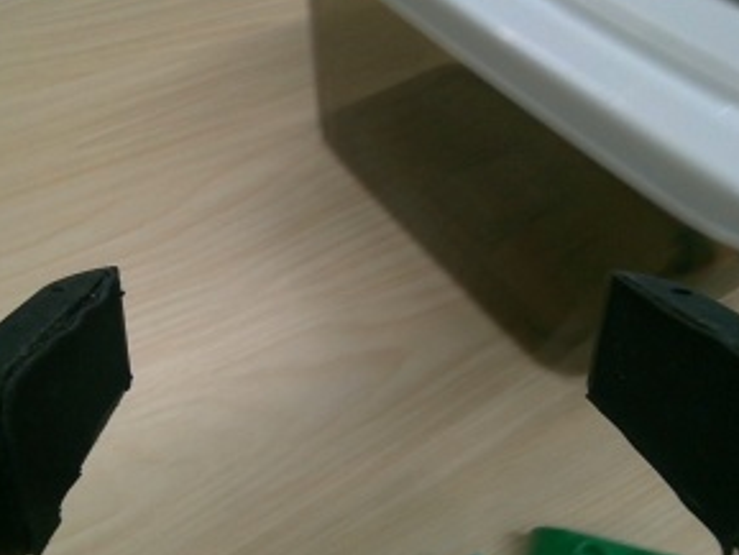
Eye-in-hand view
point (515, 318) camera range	26 centimetres
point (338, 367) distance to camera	24 centimetres
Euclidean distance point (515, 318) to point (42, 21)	36 centimetres
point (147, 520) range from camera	19 centimetres
